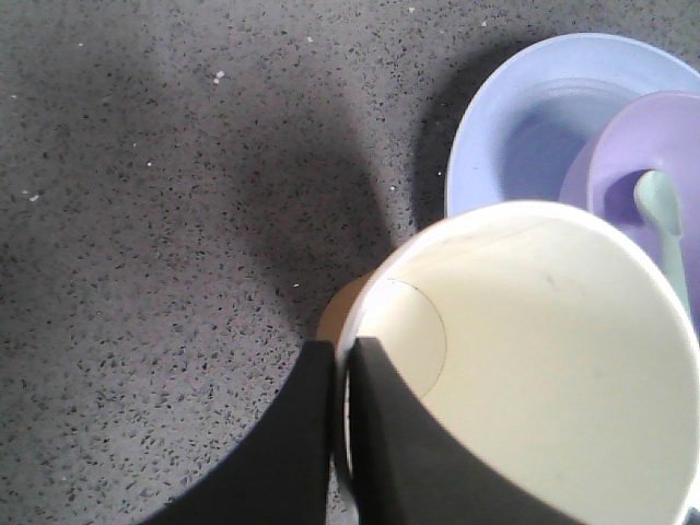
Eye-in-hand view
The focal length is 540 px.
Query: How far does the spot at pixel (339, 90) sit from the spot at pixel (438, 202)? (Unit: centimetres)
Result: ~8.0 centimetres
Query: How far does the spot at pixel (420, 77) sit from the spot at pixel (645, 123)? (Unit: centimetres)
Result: ~11.8 centimetres
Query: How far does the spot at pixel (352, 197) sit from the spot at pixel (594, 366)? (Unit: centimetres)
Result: ~15.2 centimetres
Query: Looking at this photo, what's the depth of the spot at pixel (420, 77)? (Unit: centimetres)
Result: ~30.4 centimetres
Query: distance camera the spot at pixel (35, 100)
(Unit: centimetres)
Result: ~25.0 centimetres
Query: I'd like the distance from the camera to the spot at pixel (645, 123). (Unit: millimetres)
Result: ~280 millimetres
